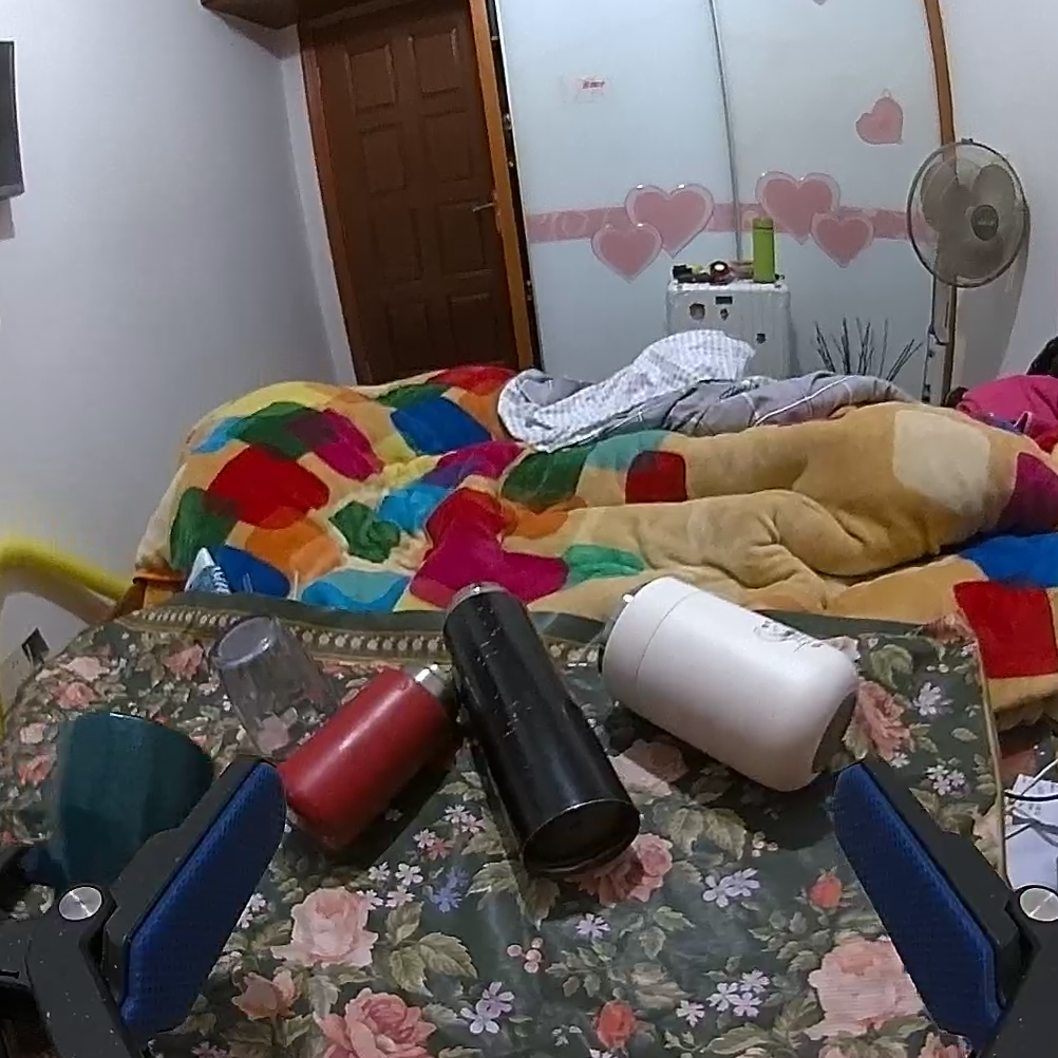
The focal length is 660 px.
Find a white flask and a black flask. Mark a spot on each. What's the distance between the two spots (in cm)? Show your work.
White flask: pixel (726, 693), depth ≈ 31.9 cm
Black flask: pixel (537, 738), depth ≈ 32.1 cm
Offset across the image ≈ 9.8 cm
Depth offset = 32.1 - 31.9 = 0.2 cm
Distance = √(offset across the image² + depth offset²) = √(9.8² + 0.2²) = 9.8 cm
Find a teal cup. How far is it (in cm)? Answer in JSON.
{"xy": [121, 800], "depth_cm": 17.8}
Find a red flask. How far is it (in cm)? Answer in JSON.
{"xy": [363, 749], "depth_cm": 34.0}
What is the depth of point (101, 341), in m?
1.352
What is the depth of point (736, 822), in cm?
32.6
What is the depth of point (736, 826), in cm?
32.4
